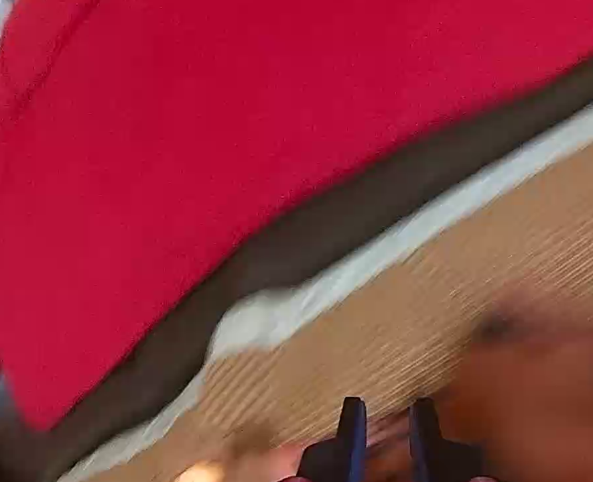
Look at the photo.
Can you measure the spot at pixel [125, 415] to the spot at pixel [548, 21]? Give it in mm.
565 mm
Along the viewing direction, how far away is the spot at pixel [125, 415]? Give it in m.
0.42 m
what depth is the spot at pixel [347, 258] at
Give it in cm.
32 cm
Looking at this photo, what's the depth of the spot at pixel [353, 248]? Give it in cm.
33 cm
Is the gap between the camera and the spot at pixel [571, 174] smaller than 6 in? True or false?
false
